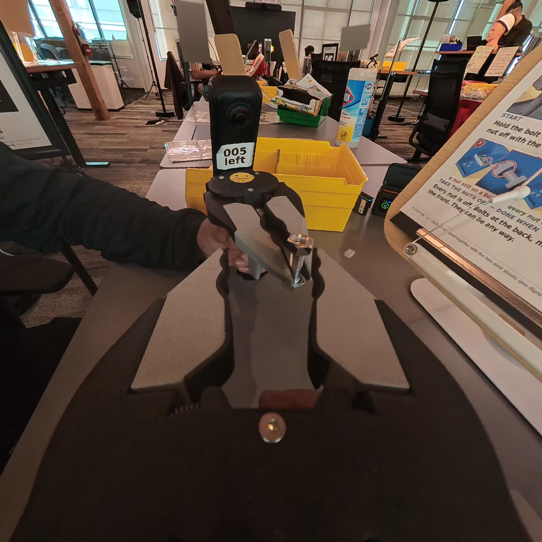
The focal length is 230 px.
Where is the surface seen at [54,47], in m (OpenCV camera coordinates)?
(-3.569, -3.700, 3.756)

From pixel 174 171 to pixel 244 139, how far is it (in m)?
0.46

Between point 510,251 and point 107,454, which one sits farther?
point 510,251

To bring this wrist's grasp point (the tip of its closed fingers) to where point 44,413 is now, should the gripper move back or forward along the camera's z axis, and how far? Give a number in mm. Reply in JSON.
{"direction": "forward", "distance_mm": 43}

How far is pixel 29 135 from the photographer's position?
512 mm

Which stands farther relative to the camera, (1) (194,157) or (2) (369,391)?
(1) (194,157)

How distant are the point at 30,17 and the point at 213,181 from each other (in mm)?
2649

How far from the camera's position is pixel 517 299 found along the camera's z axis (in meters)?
0.18

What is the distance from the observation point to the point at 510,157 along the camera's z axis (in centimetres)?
20.3

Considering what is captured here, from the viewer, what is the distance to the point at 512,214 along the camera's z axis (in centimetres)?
19.4

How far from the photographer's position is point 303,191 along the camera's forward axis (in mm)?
366

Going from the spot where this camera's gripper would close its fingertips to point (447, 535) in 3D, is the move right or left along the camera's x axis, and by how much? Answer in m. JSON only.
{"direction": "right", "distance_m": 0.029}

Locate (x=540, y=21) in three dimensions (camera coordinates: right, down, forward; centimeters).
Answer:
(528.6, -489.3, 445.6)

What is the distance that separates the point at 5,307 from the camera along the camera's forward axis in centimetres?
45.4

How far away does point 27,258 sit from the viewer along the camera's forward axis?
1.379ft

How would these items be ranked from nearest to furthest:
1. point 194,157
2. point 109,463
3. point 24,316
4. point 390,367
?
point 109,463 < point 390,367 < point 194,157 < point 24,316

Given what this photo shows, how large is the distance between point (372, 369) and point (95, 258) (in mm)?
1788

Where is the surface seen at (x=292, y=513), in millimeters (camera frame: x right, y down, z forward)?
(4, 41, 39)

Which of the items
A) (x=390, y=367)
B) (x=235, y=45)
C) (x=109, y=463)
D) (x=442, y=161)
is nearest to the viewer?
(x=109, y=463)

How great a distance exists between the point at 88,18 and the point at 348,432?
24.421ft

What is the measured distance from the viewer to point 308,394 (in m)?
0.21

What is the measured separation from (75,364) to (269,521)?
0.910 ft

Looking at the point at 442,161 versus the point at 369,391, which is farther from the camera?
the point at 442,161

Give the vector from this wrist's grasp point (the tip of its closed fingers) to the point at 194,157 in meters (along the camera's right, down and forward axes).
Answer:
(-0.226, -0.323, 0.524)

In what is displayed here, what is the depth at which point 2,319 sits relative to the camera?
0.45m

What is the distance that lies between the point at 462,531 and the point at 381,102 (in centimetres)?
362.4

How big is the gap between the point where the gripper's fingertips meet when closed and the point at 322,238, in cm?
27.3
